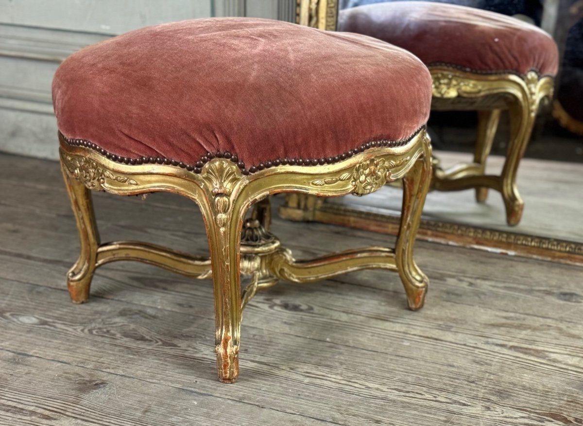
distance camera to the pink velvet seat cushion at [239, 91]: 148 cm
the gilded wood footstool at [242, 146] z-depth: 150 cm
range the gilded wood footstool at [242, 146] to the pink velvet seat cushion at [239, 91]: 8 cm
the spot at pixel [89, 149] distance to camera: 161 cm
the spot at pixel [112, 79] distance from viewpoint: 155 cm
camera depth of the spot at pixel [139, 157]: 155 cm
